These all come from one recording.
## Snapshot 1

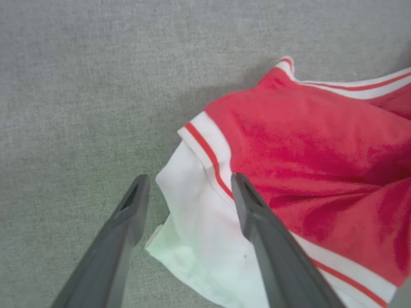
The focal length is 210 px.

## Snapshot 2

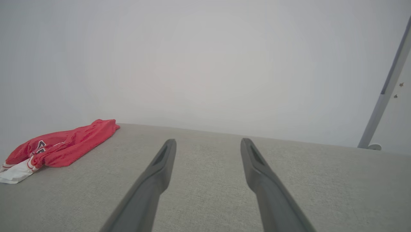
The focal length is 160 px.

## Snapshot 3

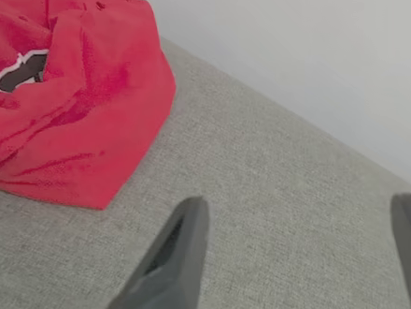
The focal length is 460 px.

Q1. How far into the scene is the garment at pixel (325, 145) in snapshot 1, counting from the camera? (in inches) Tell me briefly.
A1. Looks like 5.2 inches.

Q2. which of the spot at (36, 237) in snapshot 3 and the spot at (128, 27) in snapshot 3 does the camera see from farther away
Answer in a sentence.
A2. It would be the spot at (128, 27) in snapshot 3.

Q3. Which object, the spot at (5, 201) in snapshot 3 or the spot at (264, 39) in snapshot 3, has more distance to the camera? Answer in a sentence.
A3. The spot at (264, 39) in snapshot 3 lies farther out.

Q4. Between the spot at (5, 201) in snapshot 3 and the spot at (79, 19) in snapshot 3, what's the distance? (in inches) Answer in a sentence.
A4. My estimate is 5.0 inches.

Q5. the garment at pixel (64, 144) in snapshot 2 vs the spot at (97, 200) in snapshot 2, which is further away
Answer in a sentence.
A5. The garment at pixel (64, 144) in snapshot 2 lies farther out.

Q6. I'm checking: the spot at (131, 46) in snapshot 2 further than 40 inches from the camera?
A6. No

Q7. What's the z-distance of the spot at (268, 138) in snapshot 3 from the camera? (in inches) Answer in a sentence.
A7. It's 14.7 inches away.

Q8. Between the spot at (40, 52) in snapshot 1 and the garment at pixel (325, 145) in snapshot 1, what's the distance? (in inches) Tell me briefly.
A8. ~7.7 inches

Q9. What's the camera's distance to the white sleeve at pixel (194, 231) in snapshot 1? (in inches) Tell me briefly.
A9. Estimated at 4.3 inches.

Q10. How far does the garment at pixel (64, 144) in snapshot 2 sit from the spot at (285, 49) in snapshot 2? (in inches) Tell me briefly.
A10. About 26.6 inches apart.

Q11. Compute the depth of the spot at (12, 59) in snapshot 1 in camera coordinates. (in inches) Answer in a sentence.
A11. I'd say 5.0 inches.

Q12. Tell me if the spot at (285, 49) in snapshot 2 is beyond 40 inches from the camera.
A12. No

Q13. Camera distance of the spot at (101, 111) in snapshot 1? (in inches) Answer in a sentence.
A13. I'd say 5.3 inches.

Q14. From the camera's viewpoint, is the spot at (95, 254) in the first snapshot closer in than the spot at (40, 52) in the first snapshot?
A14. Yes

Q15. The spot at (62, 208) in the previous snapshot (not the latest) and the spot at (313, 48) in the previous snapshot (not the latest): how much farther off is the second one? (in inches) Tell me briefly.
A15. Close to 6.7 inches.

